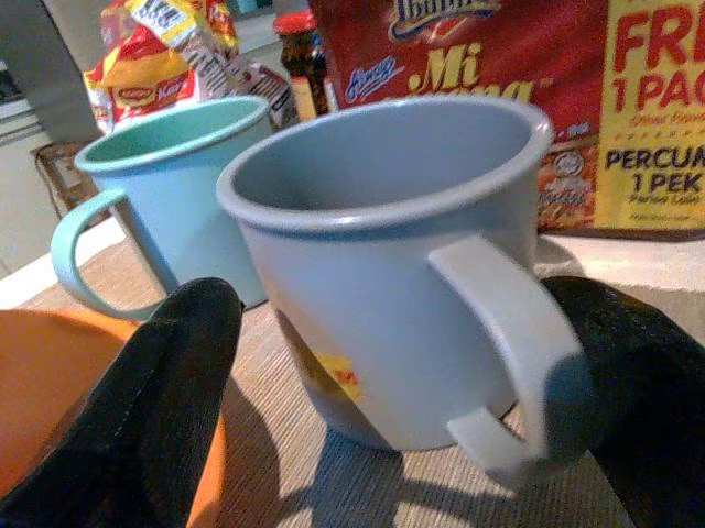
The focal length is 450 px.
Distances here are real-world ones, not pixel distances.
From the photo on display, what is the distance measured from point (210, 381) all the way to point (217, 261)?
0.364ft

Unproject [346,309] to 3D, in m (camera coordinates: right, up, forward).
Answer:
(-0.001, -0.011, 0.095)

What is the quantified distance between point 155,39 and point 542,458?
1.004ft

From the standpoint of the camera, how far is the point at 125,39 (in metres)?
0.278

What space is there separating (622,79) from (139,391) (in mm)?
168

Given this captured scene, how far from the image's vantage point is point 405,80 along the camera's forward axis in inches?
7.50

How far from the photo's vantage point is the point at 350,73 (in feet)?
0.671

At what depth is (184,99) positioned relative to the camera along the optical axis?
0.291 meters

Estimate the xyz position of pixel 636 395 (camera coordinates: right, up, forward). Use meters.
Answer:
(0.042, -0.020, 0.065)

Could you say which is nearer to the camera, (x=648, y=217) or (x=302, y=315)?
(x=302, y=315)

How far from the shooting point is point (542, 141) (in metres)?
0.092

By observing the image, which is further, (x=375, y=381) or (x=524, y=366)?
(x=375, y=381)

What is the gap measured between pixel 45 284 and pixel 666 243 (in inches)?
12.96

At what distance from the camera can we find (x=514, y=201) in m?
0.087

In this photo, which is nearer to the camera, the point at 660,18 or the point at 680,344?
the point at 680,344

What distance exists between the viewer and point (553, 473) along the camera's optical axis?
75mm

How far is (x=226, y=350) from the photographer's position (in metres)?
0.089

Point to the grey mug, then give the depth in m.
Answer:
(364, 264), 0.086 m
